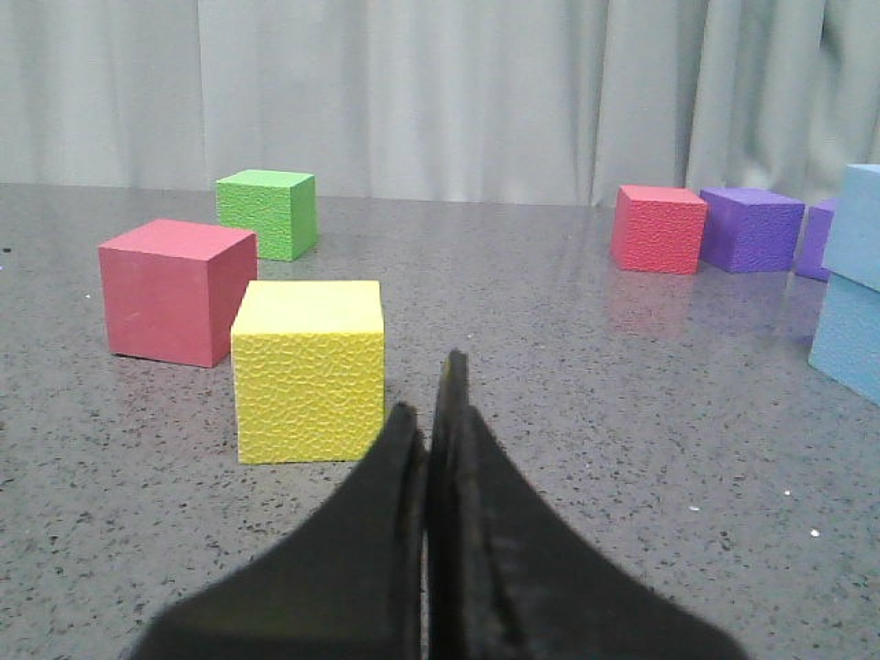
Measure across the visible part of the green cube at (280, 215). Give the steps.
Real size ≈ 8.1 cm
Edge pixels: (217, 215), (316, 215)
Size in pixels = 316 - 217 = 99 px
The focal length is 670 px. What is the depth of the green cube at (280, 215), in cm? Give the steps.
Depth = focal length · real size / size in pixels = 670 · 8.1 / 99 = 54.8 cm
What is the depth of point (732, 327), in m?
0.452
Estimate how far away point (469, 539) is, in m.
0.077
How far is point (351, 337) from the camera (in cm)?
26.8
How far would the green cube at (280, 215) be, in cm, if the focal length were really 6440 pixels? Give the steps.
Depth = focal length · real size / size in pixels = 6440 · 8.1 / 99 = 526.9 cm
